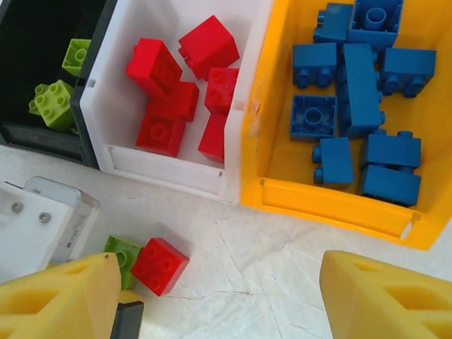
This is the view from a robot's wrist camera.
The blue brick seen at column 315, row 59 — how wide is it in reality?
Something like 3.1 centimeters.
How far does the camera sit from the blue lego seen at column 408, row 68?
About 21.6 centimeters.
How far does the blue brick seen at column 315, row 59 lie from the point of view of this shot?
Roughly 23.3 centimeters from the viewpoint.
